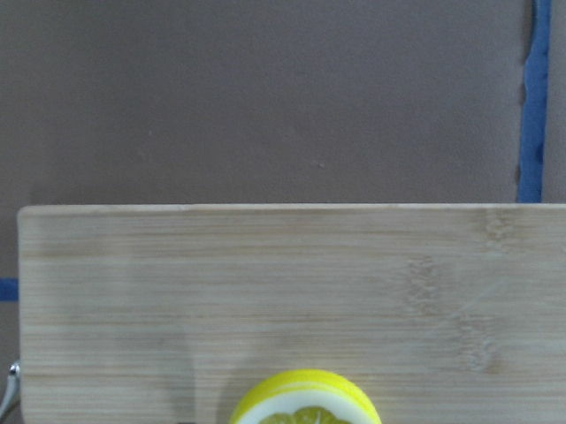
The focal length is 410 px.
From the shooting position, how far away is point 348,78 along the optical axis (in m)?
0.17

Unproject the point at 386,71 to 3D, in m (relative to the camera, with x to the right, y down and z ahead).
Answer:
(0.043, -0.059, 0.171)

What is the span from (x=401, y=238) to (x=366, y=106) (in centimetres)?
5.8

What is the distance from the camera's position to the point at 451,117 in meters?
0.17

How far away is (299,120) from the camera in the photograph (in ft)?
0.57

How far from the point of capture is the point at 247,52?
0.17 m

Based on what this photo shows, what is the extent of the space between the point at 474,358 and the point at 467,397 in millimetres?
16

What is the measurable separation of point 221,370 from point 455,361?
0.09 m

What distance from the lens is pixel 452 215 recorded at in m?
0.16

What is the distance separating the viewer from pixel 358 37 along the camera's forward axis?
0.17 m

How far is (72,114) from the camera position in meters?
0.17

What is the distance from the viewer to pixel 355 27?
17.0 cm

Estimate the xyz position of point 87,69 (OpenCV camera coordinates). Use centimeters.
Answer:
(-8.3, -6.0, 17.3)

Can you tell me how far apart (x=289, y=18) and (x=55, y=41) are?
9.9 cm

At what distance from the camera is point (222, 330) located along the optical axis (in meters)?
0.16

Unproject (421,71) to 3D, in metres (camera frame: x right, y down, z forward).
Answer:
(0.057, -0.058, 0.171)

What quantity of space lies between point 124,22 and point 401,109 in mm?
122

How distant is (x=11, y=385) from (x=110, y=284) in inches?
2.41
